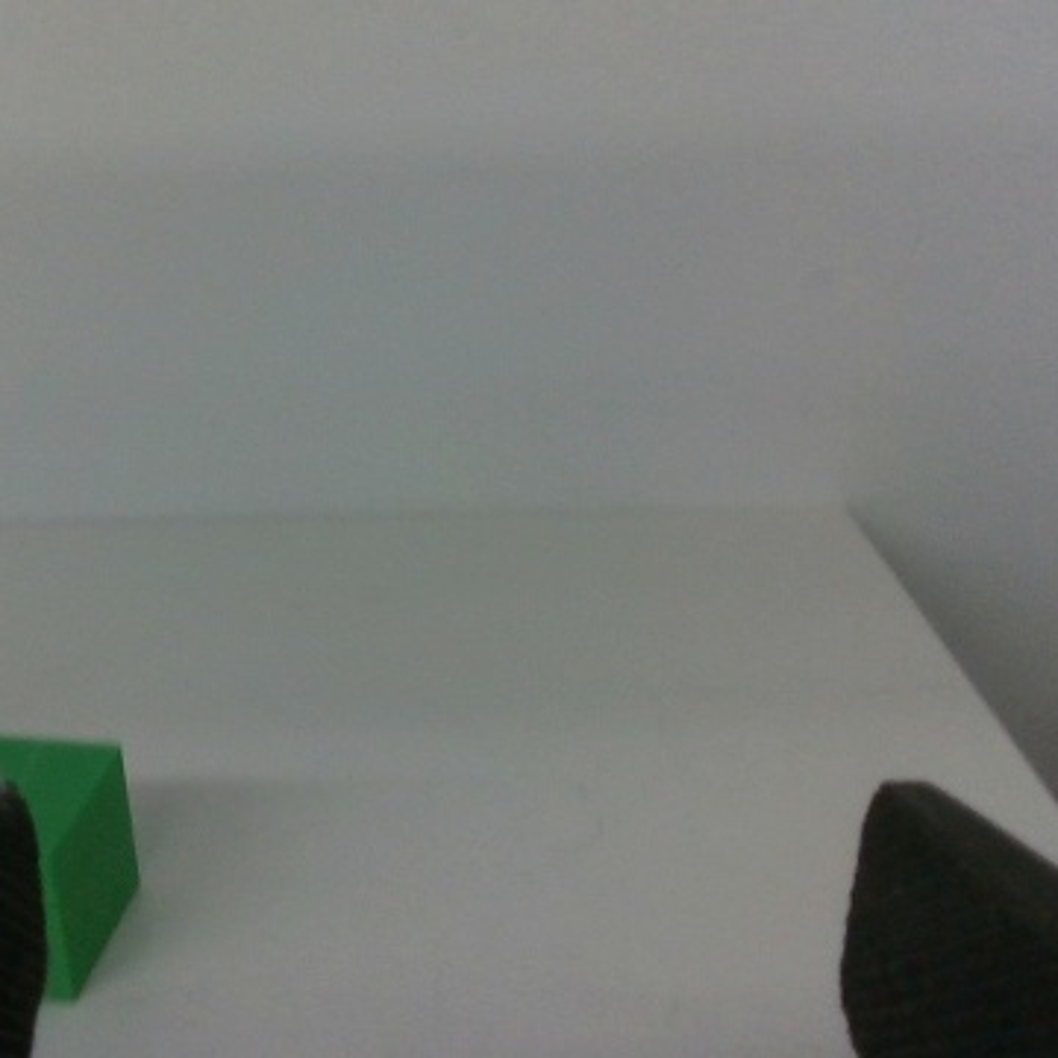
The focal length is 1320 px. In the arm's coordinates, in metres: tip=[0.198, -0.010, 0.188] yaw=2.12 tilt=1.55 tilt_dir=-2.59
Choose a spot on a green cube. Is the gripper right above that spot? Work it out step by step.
Green cube: at (66, 777)
Spot straight below the gripper: below the picture
Error right in the picture ≈ -0.096 m
Error up in the picture ≈ 0.218 m
Picture right, in the arm's axes = (cos(yaw), sin(yaw)) = (cos(2.12), sin(2.12)) = (-0.522, 0.853)
Picture up, in the arm's axes = (-sin(yaw), cos(yaw)) = (-0.853, -0.522)
Move = error right · picture right + error up · picture up = -0.096 · (-0.522, 0.853) + 0.218 · (-0.853, -0.522) = (-0.136, -0.196) m
New position = tip + move = (0.198, -0.010) + (-0.136, -0.196) = (0.062, -0.206) m
Distance to move = √((-0.136)² + (-0.196)²) = 0.239 m
Lined up (within 0.02 m)? 0.239 ≥ 0.02, so no
